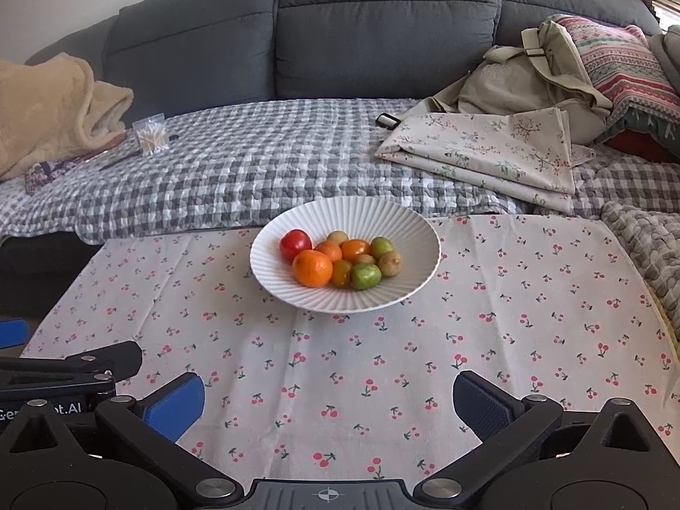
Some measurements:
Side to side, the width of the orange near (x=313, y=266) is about 42 mm.
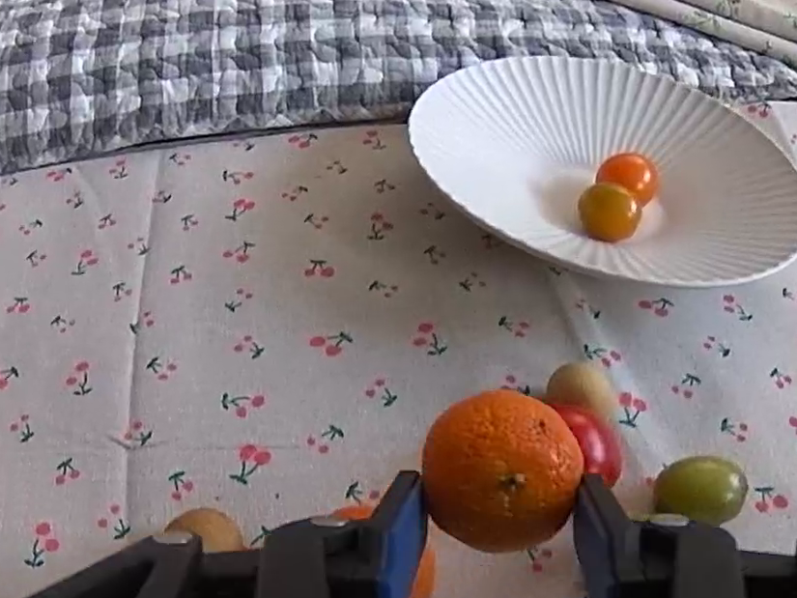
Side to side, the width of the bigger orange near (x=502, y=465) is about 33 mm.
